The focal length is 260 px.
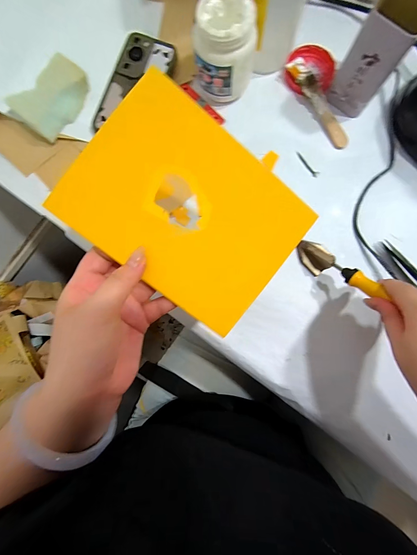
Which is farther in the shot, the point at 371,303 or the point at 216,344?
the point at 216,344

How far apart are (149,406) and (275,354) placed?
285 mm

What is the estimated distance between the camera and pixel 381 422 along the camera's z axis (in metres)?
0.325

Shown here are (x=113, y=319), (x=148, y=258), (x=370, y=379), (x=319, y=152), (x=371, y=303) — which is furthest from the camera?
(x=319, y=152)

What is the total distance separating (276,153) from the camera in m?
0.369

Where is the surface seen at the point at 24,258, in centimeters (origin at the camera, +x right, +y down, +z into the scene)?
(-50.5, -5.2, 70.7)

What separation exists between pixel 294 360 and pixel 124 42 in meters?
0.516

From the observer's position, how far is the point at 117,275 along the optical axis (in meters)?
0.208

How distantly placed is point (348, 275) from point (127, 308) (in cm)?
25.4

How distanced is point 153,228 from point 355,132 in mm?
339

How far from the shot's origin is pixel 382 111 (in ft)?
1.201

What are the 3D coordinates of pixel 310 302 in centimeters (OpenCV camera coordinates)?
(13.6, 3.4, 34.3)

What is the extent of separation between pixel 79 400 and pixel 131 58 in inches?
17.67

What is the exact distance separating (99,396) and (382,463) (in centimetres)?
35.6

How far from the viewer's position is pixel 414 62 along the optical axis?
0.358 m

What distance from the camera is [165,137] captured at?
0.217m

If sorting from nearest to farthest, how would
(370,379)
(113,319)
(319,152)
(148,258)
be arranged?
1. (113,319)
2. (148,258)
3. (370,379)
4. (319,152)

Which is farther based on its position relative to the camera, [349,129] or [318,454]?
[318,454]

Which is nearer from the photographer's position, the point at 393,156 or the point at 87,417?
the point at 87,417

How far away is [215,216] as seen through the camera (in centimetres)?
23.2

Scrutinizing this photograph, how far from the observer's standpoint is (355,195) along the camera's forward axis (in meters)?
0.357

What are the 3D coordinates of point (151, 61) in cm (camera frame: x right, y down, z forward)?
(-8.3, -31.5, 37.6)

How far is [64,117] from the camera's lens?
0.360m
